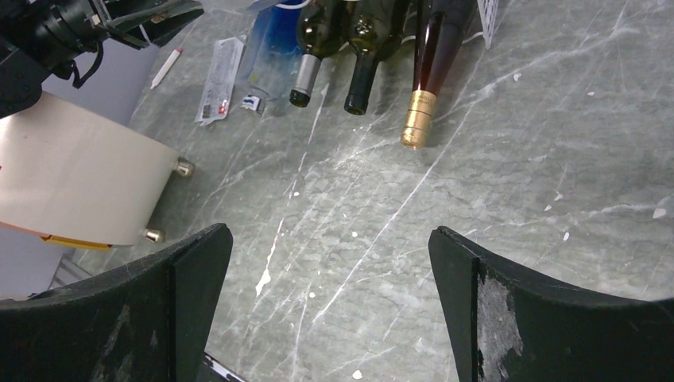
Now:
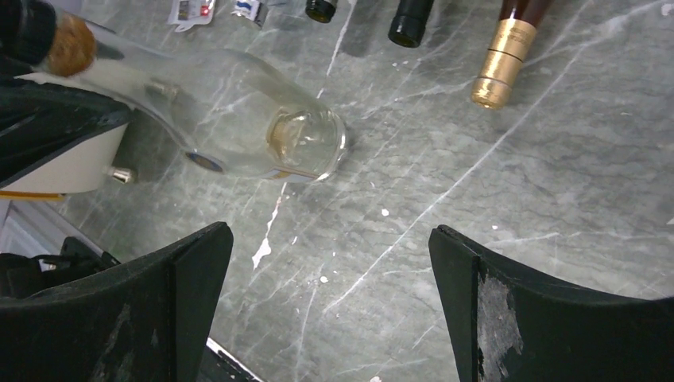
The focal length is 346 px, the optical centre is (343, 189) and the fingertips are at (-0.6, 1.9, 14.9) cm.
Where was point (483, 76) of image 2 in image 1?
[406, 126]
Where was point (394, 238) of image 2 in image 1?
[363, 252]
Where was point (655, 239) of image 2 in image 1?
[539, 222]
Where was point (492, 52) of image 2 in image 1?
[410, 111]
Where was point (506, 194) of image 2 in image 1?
[438, 207]
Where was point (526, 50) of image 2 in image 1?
[432, 108]
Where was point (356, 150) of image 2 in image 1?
[331, 192]
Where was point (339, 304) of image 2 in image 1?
[325, 313]
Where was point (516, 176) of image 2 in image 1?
[442, 193]
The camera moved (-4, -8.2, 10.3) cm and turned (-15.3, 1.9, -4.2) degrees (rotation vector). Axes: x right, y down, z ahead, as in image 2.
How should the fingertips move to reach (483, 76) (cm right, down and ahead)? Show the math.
Same point in image 1: (406, 126)
Lens distortion: small
Corrected for the turn = (406, 126) rotated by (15.3, -1.9, 4.2) degrees = (408, 29)
Disparity in x = 408 - 483 = -75 px
Pixels from centre = 408 - 343 = 65 px
Depth = (focal length * move right - pixels from centre * move ahead) / disparity = (346 * (-4) - 65 * 10.3) / (-75) = (-1384 - 669.5) / (-75) = -2053.5 / (-75) = 27.4 cm
Right of the camera: about 11.2 cm
Down from the camera: about -9.0 cm
Offset = (right, down, depth) - fingertips = (11.2, -9.0, 27.4) - (-0.6, 1.9, 14.9) = (11.8, -10.9, 12.5) cm
Would the fingertips close on that exact spot? no
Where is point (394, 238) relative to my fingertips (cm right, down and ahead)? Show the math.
Same point in image 1: (363, 252)
Lens distortion: small
Corrected for the turn = (363, 252) rotated by (15.3, -1.9, 4.2) degrees = (350, 160)
Disparity in y = 160 - 238 = -78 px
Pixels from centre = 160 - 189 = -29 px
Depth = (focal length * move down - pixels from centre * move ahead) / disparity = (346 * (-8.2) - (-29) * 10.3) / (-78) = (-2837.2 - (-298.7)) / (-78) = -2538.5 / (-78) = 32.5 cm
Right of the camera = (x - centre x) * depth / focal length = (394 - 343) * 32.5 / 346 = 4.8 cm
Down from the camera = (y - centre y) * depth / focal length = (238 - 189) * 32.5 / 346 = 4.6 cm
Offset = (right, down, depth) - fingertips = (4.8, 4.6, 32.5) - (-0.6, 1.9, 14.9) = (5.4, 2.7, 17.6) cm
Would the fingertips close on that exact spot? no
